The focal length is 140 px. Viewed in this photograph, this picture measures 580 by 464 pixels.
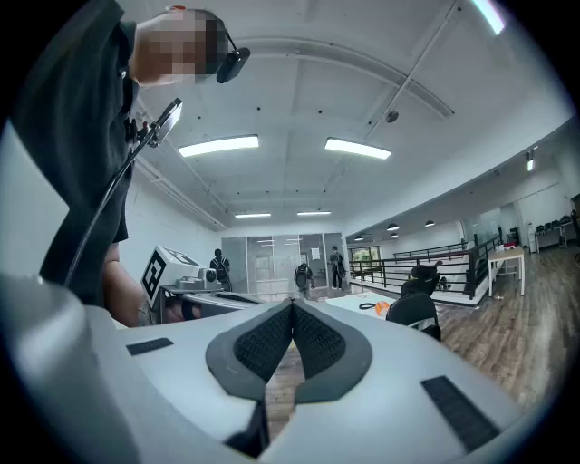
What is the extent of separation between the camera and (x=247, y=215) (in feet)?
14.773

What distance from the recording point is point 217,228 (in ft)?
17.530

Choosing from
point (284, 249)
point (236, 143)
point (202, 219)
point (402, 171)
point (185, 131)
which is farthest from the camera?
point (284, 249)

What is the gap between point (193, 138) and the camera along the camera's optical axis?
82.63 inches

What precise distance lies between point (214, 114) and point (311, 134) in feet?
6.203

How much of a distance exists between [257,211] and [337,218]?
11.733ft

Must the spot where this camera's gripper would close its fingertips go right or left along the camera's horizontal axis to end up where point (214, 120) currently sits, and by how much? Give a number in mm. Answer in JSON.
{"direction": "left", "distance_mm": 1425}

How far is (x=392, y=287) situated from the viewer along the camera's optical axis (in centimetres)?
339.3

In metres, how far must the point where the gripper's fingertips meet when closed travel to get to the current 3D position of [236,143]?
2.109

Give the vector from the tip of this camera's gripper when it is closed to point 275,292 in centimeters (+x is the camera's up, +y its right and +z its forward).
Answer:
(-237.7, -69.7, 506.5)

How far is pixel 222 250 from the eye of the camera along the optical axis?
5.213 meters

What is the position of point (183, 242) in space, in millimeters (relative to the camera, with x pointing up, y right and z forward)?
(-307, -3053, 3199)

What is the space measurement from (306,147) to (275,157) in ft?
2.585

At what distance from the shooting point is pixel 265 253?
5440mm

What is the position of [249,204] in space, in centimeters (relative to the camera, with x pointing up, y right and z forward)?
(108.5, -176.2, 529.7)

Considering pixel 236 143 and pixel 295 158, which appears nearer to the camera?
pixel 236 143

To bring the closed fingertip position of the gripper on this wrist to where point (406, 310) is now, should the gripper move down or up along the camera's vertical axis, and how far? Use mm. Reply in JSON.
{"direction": "down", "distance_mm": 416}

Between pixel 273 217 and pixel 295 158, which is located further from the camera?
pixel 273 217

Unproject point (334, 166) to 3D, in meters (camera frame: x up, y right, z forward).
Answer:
(1.828, 1.156, 3.550)

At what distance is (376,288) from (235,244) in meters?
5.483

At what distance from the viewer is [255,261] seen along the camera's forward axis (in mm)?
5322

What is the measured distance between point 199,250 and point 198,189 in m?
1.930

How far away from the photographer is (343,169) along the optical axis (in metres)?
3.650

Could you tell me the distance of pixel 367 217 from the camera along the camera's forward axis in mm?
4531

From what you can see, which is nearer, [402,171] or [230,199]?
[402,171]

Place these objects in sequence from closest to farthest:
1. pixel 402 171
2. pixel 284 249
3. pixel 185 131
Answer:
pixel 185 131 → pixel 402 171 → pixel 284 249

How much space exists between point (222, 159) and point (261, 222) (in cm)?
311.9
